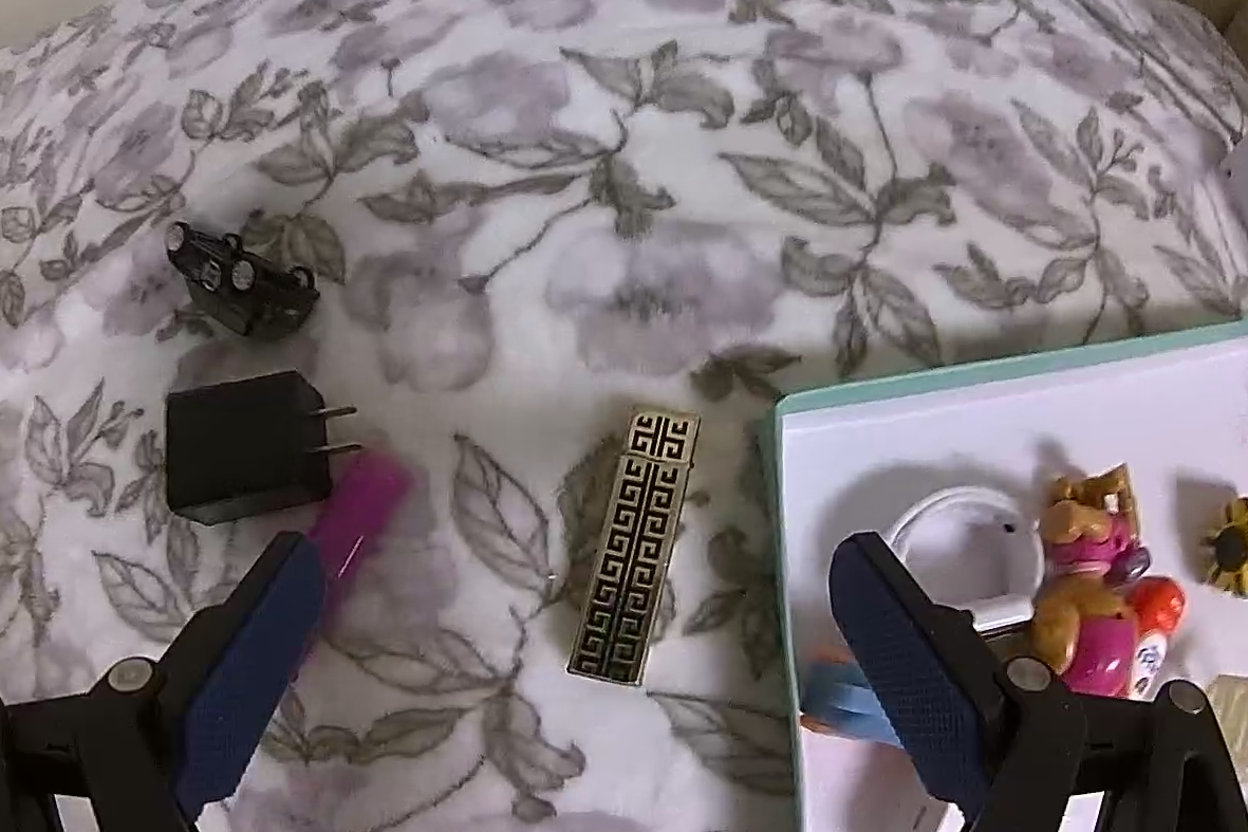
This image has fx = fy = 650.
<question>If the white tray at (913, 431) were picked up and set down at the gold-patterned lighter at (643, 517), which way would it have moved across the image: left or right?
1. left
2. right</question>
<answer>1</answer>
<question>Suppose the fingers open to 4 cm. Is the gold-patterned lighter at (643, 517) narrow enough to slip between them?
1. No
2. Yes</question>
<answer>2</answer>
